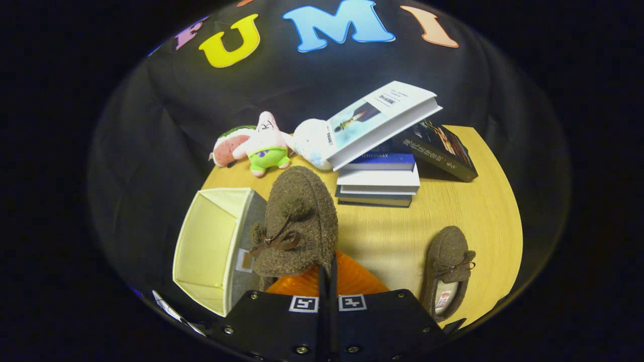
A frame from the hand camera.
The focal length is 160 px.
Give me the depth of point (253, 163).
approximately 19.3in

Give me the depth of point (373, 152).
approximately 12.7in

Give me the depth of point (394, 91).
approximately 10.8in

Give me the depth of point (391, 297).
approximately 2.4in

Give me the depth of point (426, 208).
approximately 12.5in

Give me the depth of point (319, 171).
approximately 18.6in

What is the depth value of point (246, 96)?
approximately 22.1in

